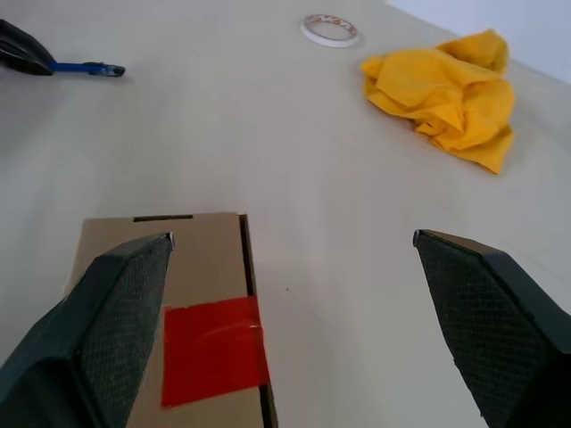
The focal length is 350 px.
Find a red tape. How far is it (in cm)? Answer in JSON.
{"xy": [215, 356], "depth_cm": 16.6}
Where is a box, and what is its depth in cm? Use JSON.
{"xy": [219, 238], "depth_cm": 21.2}
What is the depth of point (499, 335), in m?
0.07
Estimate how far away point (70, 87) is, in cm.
37.1
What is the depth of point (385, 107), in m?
0.41
